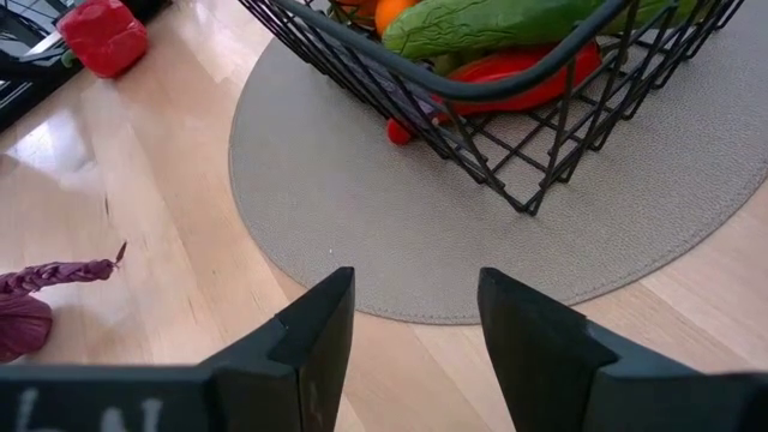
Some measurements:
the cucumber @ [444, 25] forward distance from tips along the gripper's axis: 146 mm
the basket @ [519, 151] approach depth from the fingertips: 129 mm
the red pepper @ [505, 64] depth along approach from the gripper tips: 142 mm
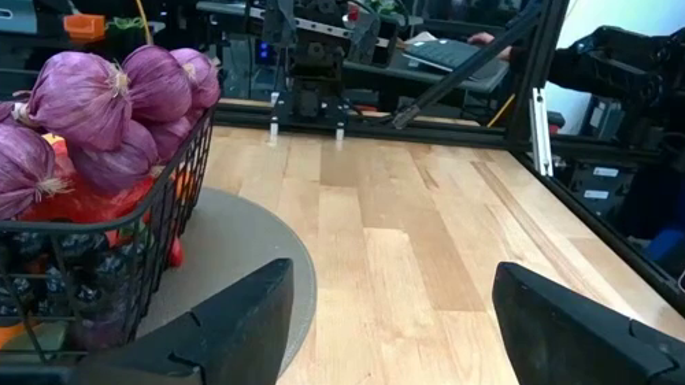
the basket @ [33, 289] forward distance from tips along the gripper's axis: 119 mm
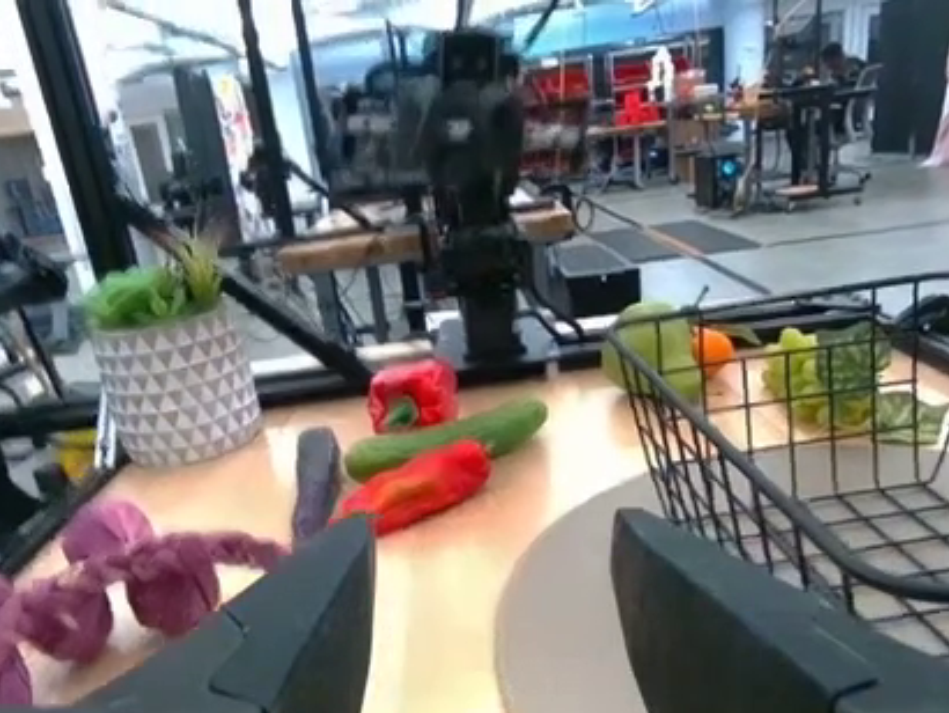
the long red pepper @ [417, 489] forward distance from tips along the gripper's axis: 344 mm
